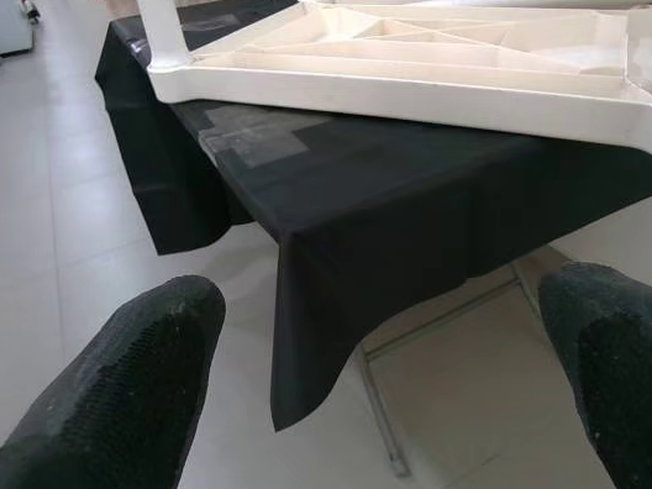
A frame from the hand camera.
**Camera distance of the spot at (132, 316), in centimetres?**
8.0 cm

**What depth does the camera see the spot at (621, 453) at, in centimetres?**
7.4 cm

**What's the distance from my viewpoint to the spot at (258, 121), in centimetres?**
48.7 cm

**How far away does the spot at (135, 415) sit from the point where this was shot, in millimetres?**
70 mm

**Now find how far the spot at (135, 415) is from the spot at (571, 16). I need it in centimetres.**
61.5 cm

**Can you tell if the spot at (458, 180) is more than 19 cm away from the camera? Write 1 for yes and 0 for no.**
1

